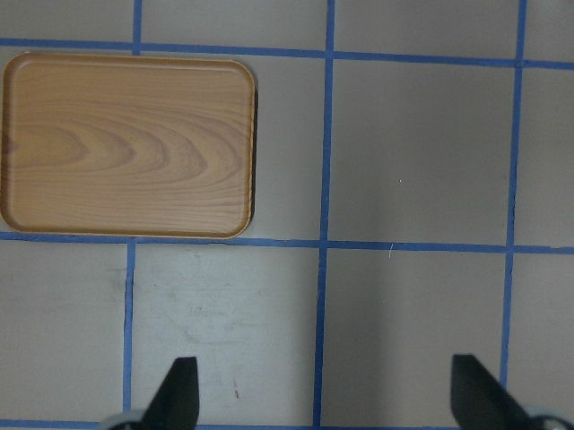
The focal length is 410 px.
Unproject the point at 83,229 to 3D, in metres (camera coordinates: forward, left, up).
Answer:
(0.523, 0.261, -0.020)

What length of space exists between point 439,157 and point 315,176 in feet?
0.53

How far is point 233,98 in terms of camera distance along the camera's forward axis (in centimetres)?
52.5

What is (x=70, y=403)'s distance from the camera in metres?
0.53

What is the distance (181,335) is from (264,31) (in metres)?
0.40

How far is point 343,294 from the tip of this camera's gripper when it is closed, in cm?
38.0

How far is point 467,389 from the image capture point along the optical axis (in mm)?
134

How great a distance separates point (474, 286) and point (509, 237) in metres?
0.08

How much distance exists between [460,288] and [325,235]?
0.621 ft

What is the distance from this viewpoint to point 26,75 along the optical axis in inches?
20.35

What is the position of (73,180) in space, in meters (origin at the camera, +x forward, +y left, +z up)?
(0.521, 0.273, 0.042)

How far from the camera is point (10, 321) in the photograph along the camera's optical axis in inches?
20.56

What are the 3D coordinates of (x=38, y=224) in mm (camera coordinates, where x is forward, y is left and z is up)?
(521, 318, -13)

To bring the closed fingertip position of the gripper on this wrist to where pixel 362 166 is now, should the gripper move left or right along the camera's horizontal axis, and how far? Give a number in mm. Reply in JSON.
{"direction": "right", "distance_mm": 80}

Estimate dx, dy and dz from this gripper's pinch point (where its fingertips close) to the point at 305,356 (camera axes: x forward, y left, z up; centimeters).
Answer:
(37.3, -0.7, -12.4)

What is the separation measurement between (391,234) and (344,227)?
0.06 m

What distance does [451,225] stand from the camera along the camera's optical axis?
53.6 centimetres

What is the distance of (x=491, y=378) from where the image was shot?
128mm

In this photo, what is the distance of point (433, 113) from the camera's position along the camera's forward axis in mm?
533

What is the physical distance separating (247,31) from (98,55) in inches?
7.45

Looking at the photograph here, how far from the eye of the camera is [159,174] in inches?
20.63

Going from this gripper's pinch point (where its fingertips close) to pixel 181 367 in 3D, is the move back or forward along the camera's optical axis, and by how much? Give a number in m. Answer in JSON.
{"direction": "back", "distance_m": 0.023}
